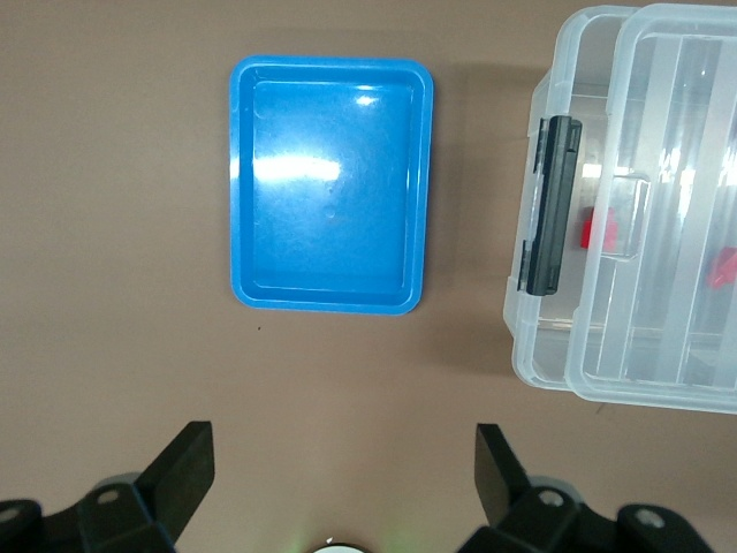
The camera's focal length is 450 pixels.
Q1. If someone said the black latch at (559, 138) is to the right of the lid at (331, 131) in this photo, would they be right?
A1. Yes.

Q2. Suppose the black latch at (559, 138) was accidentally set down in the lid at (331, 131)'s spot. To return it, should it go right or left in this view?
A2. Right.

